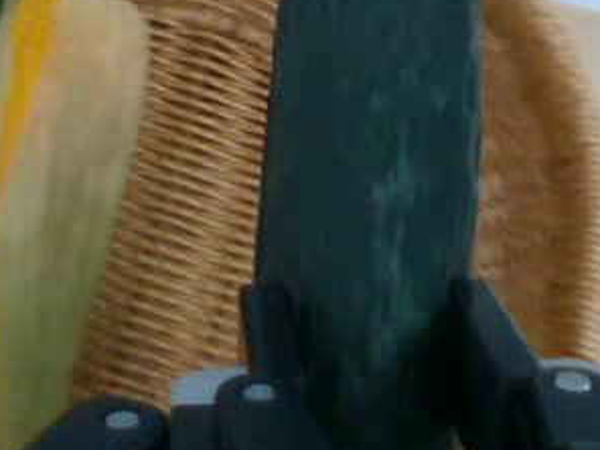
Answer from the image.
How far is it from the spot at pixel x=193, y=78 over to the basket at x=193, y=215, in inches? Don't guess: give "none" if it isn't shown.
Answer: 2.1 inches.
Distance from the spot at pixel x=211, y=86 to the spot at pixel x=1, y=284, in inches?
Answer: 4.9 inches.
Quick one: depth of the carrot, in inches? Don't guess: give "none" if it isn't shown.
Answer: none
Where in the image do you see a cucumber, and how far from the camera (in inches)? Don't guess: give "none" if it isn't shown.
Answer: x=373, y=116, 7.1 inches
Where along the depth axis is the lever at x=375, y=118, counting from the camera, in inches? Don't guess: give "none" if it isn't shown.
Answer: none
